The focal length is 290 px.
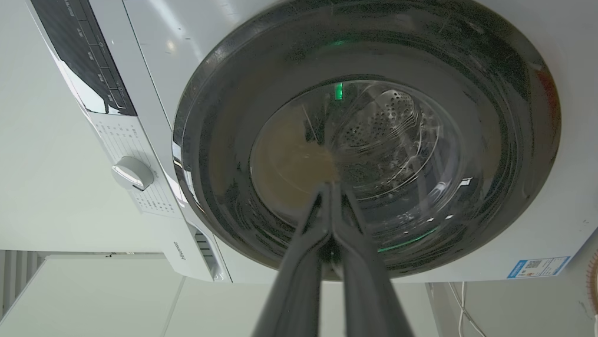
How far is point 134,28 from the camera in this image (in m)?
0.336

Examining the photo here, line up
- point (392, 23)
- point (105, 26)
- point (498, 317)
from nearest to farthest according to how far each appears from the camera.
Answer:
1. point (392, 23)
2. point (105, 26)
3. point (498, 317)

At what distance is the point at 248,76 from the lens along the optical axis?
0.313 meters

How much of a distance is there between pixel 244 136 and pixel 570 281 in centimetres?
73.5

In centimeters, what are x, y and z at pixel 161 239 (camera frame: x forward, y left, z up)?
(56.9, 25.8, -13.4)

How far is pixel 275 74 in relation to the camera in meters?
0.309

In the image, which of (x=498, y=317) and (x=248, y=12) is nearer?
(x=248, y=12)

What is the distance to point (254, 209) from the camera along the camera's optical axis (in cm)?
46.1

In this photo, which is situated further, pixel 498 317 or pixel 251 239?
pixel 498 317

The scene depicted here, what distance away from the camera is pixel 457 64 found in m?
0.281

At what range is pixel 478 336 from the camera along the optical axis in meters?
0.958

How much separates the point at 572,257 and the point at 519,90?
1.589 ft

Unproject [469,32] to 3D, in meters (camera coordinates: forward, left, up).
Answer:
(0.265, -0.164, 0.131)

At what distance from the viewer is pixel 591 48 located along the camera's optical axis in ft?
0.961

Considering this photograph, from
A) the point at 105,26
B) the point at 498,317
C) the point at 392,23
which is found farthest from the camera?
the point at 498,317

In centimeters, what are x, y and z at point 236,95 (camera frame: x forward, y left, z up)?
(32.7, 6.7, 7.9)

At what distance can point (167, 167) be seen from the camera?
466 millimetres

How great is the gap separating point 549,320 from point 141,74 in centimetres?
96.1

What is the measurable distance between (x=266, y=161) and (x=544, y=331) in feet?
2.604

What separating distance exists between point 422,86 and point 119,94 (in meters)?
0.388

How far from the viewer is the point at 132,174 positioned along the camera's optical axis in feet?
1.583

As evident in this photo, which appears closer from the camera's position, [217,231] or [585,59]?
[585,59]

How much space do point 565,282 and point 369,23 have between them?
71.7cm
